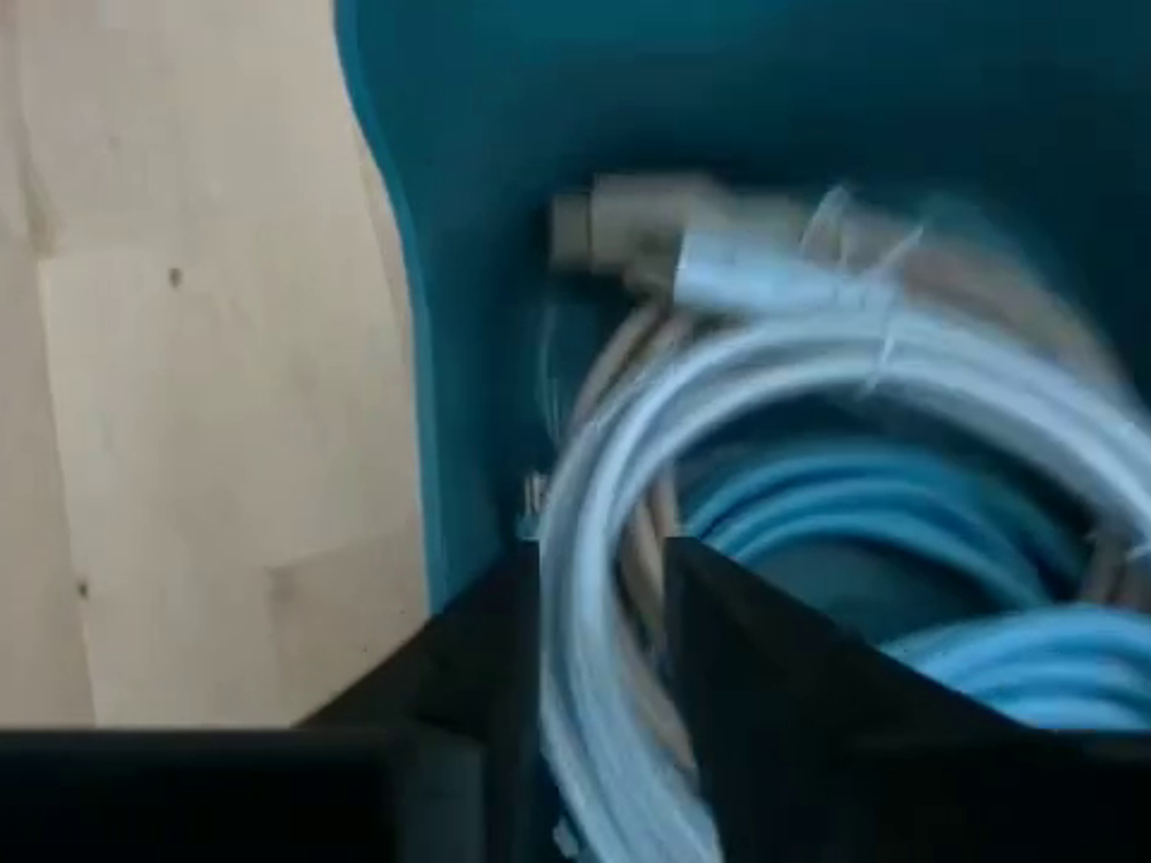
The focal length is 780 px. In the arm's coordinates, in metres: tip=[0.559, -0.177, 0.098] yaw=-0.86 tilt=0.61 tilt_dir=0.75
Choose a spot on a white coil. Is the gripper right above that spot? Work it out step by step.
White coil: at (933, 358)
Where the gripper would land: (591, 576)
Gap right in the image ≈ 0.069 m
Gap up in the image ≈ 0.043 m
Image right, in the arm's axes = (cos(yaw), sin(yaw)) = (cos(-0.86), sin(-0.86)) = (0.652, -0.758)
Image up, in the arm's axes = (-sin(yaw), cos(yaw)) = (0.758, 0.652)
Move = gap right · image right + gap up · image up = 0.069 · (0.652, -0.758) + 0.043 · (0.758, 0.652) = (0.078, -0.024) m
Target = tip + move = (0.559, -0.177) + (0.078, -0.024) = (0.637, -0.201) m
Length of the move = √(0.078² + (-0.024)²) = 0.082 m
Lined up (within 0.02 m)? 0.082 ≥ 0.02, so no
